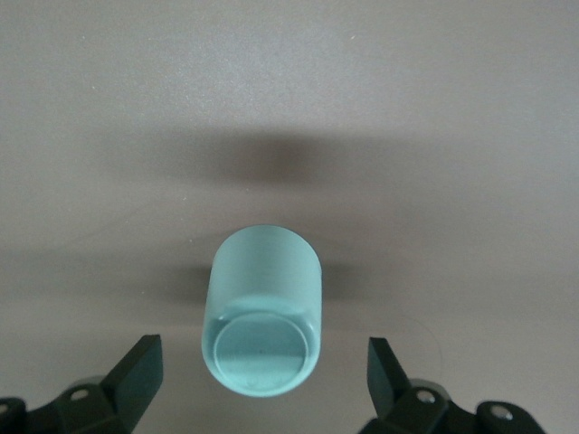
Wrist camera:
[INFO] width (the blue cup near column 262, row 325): 5.8 centimeters.
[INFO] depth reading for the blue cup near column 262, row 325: 16.0 centimeters.
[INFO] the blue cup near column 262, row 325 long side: 10.1 centimeters.
